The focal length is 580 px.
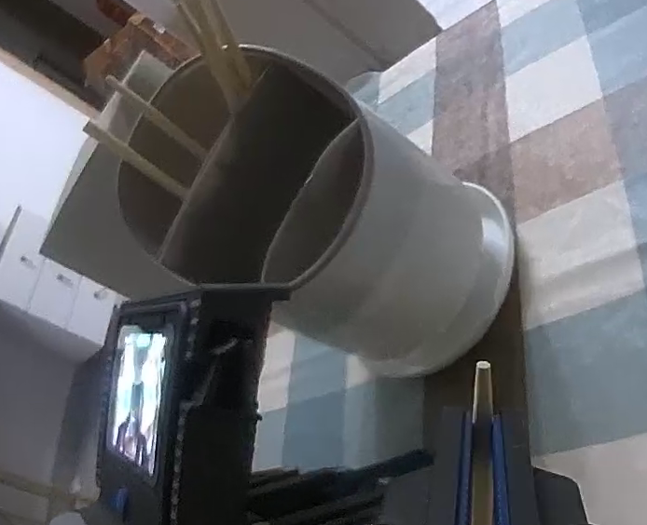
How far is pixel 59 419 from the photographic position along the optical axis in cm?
204.4

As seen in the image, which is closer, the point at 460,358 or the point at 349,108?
the point at 349,108

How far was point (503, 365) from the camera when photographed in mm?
259

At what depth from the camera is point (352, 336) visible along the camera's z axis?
0.842 feet

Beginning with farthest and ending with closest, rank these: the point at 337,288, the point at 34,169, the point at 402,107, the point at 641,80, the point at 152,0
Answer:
the point at 34,169
the point at 152,0
the point at 402,107
the point at 641,80
the point at 337,288

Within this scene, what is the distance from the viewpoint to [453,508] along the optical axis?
0.085m

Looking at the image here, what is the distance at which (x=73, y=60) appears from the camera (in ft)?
12.177

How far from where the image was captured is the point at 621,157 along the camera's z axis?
25.4cm

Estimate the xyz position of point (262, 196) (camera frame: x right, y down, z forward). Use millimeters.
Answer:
(-29, -30, 269)

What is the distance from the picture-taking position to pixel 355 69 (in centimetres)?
102.6

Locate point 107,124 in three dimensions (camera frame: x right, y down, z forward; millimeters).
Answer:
(-452, -273, 1092)

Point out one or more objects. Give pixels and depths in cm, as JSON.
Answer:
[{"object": "holder", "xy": [402, 244], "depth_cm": 23.5}]

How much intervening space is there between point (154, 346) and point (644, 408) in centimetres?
18.1

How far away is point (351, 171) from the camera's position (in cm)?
23.4

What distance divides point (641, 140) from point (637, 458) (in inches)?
6.22

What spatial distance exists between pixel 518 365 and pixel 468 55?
25.9 cm

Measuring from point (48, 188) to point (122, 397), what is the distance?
2.453 metres

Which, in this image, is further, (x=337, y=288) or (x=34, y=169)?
(x=34, y=169)
